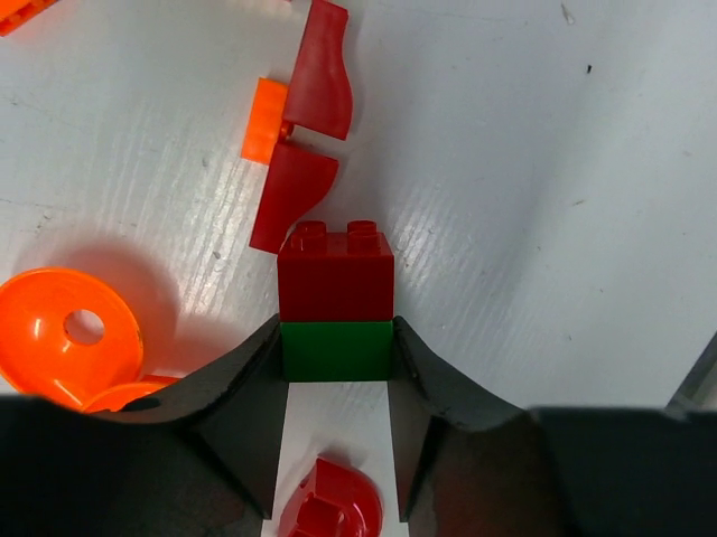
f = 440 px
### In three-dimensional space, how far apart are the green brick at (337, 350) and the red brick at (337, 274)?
0.9 inches

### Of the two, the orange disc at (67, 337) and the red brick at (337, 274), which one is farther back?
the orange disc

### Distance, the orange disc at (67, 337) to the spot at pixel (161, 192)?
2.3 inches

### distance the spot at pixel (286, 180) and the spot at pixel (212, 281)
1.8 inches

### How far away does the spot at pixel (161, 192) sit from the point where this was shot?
5.5 inches

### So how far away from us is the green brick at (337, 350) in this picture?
5.0 inches

